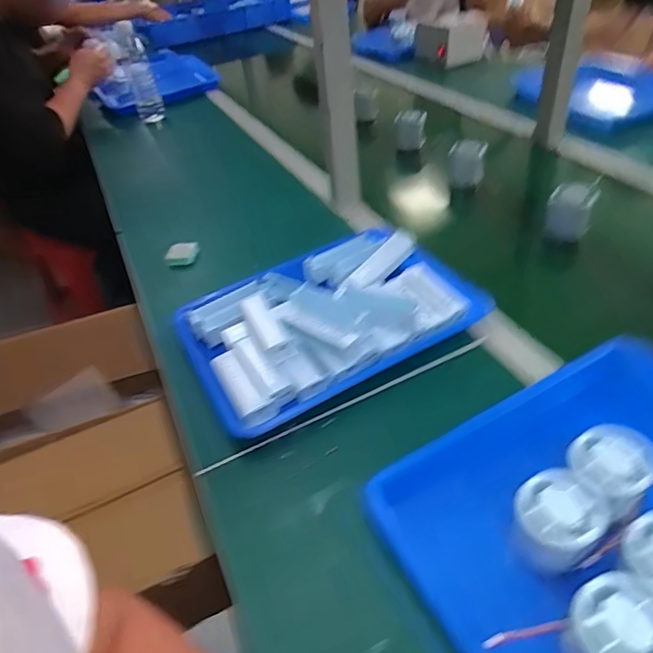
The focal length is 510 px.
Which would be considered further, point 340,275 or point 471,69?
point 471,69

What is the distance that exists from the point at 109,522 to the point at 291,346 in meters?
0.492

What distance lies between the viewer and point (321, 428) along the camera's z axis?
0.535 meters

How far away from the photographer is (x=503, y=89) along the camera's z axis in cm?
149.8

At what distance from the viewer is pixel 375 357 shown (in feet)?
1.873

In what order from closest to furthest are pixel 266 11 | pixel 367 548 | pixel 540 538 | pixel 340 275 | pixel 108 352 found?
pixel 540 538 → pixel 367 548 → pixel 340 275 → pixel 108 352 → pixel 266 11

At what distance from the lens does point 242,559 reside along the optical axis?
17.81 inches

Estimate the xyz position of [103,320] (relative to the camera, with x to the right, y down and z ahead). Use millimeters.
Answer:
(-563, -16, 1286)

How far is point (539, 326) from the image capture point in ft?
4.749

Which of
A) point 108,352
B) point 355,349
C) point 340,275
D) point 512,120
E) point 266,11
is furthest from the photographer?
point 266,11

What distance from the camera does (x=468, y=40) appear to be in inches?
55.17

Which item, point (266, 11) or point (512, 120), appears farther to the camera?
point (266, 11)

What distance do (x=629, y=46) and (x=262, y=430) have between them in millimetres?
1846

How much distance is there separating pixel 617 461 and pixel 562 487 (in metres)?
0.051

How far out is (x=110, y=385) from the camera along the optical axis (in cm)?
134.8

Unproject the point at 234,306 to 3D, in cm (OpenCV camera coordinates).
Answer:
(-11.7, -2.5, 64.7)

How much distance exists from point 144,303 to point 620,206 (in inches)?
47.44

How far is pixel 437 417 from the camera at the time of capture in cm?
54.5

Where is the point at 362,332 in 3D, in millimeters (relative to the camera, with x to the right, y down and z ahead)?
(40, 6, 561)

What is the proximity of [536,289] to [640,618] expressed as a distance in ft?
3.810

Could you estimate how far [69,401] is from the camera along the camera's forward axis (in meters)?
1.332

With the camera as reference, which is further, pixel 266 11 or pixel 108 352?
pixel 266 11

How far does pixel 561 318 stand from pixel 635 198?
14.12 inches
